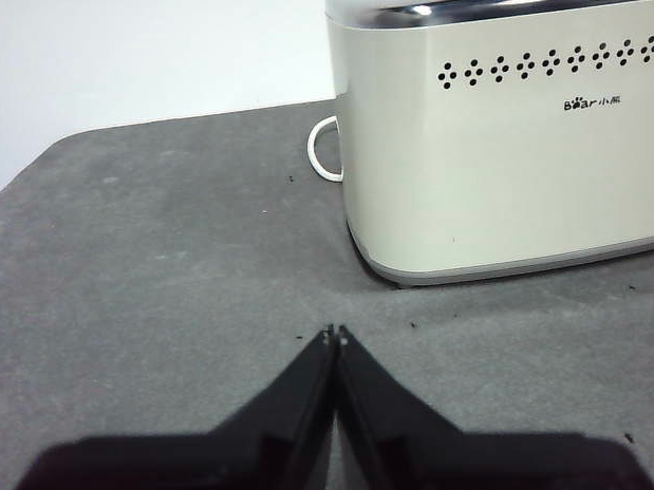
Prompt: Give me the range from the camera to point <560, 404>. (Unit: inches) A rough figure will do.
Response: about 10 inches

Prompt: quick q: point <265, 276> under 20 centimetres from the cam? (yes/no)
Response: no

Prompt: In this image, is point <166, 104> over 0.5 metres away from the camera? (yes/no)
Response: yes

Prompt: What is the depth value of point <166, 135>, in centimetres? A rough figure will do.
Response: about 69 centimetres

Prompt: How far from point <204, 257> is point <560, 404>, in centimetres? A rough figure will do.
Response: about 29 centimetres

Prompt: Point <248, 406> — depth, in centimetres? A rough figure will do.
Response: about 9 centimetres

